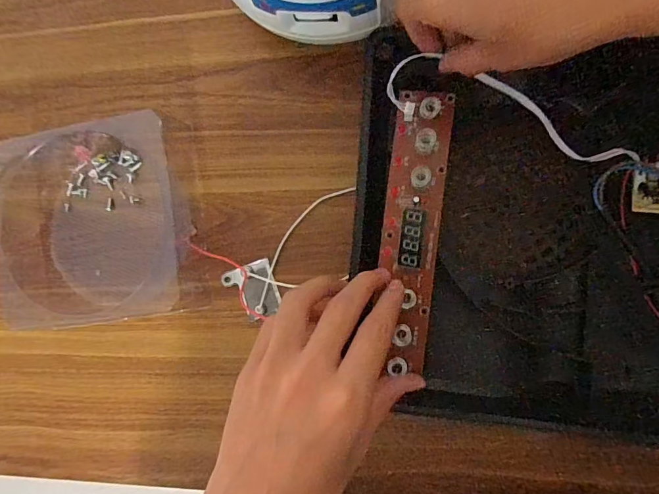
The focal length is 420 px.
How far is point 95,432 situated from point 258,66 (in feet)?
1.197

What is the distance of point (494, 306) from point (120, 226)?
332 mm

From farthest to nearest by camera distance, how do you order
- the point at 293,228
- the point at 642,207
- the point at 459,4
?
the point at 293,228
the point at 642,207
the point at 459,4

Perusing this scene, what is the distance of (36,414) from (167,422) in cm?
12.9

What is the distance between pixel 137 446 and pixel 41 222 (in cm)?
23.0

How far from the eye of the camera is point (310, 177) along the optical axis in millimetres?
366

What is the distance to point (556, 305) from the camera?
32.0 cm

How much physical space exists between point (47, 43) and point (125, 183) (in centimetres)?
16.1

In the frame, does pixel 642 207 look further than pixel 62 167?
No

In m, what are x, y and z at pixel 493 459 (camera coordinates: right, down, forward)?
(0.128, 0.166, 0.327)

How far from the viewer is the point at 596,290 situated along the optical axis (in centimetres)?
31.3

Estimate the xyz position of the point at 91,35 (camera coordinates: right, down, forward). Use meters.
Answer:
(-0.227, -0.202, 0.400)

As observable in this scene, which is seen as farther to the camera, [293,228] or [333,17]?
[293,228]

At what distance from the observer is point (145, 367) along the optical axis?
378mm

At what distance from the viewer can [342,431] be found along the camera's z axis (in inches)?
8.20

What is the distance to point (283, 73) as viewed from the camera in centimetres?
37.5

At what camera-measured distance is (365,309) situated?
261mm

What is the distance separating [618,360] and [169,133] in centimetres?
41.0

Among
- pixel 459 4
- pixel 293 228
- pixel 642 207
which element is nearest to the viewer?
pixel 459 4

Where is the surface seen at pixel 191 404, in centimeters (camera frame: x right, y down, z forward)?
(-12.2, 14.0, 37.2)

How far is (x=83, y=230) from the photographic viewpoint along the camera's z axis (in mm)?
391

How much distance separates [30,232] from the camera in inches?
15.68
